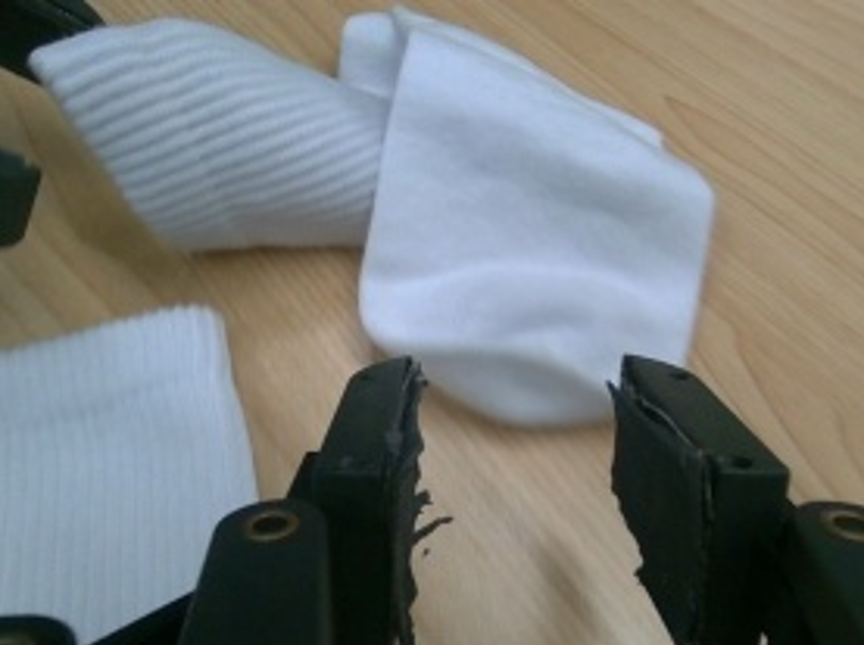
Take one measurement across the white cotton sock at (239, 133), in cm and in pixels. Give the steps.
Real size ≈ 6.7 cm
Endpoints: (82, 133), (382, 133)
Apparent size = 382 - 82 = 300 px
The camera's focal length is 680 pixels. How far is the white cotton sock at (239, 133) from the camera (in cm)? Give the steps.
Distance = focal length × real size / apparent size = 680 × 6.7 / 300 = 15.2 cm
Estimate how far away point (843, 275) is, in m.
0.18
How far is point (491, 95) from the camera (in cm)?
16.0
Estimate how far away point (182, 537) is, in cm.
14.0
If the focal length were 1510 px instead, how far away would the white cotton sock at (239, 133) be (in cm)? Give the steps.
Distance = focal length × real size / apparent size = 1510 × 6.7 / 300 = 33.7 cm
